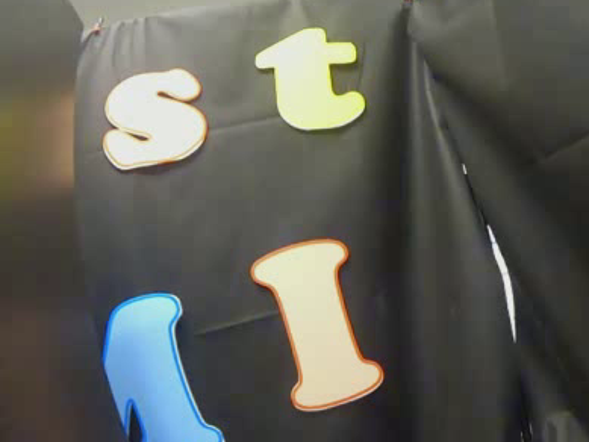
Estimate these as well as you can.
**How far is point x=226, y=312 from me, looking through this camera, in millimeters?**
802 millimeters

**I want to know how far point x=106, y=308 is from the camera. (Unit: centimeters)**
76.9 centimeters

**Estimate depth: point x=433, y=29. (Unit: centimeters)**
91.2 centimeters

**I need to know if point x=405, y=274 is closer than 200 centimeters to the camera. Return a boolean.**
True

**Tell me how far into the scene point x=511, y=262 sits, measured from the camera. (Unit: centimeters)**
75.8 centimeters

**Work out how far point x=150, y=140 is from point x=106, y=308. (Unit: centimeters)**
34.2 centimeters

